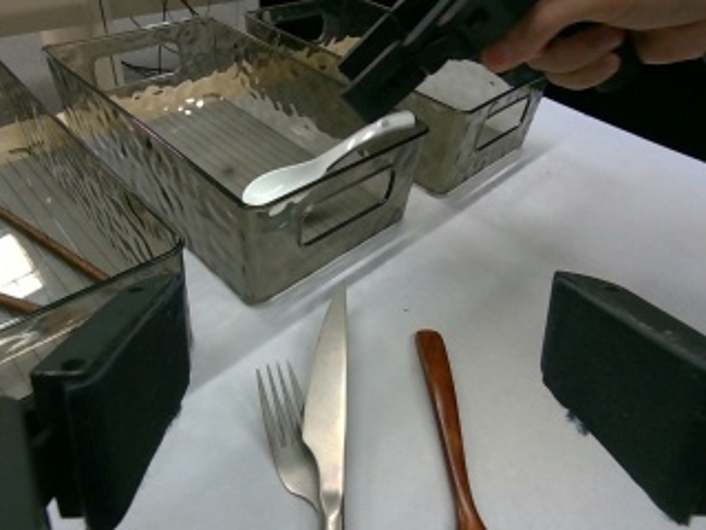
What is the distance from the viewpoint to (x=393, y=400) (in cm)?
25.8

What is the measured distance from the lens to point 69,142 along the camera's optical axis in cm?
28.0

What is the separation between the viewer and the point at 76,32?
1396 millimetres

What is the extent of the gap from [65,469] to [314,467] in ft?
0.563

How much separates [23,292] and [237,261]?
0.129 metres

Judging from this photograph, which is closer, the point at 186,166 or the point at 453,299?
the point at 186,166

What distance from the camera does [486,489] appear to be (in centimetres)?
23.1

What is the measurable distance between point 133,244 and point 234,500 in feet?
0.496

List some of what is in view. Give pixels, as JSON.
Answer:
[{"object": "white spoon", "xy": [325, 164]}]

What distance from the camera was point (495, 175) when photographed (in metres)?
0.438

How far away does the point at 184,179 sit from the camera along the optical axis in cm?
27.2

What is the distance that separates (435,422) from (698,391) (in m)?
0.199

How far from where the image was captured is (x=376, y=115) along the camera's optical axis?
0.828ft

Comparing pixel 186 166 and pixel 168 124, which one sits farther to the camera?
pixel 168 124

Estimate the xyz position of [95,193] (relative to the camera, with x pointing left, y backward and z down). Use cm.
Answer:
(15.6, -28.1, -4.3)

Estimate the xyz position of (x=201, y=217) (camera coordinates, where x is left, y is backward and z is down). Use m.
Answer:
(0.090, -0.280, -0.028)

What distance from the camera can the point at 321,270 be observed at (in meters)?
0.321

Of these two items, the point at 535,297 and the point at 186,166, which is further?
the point at 535,297
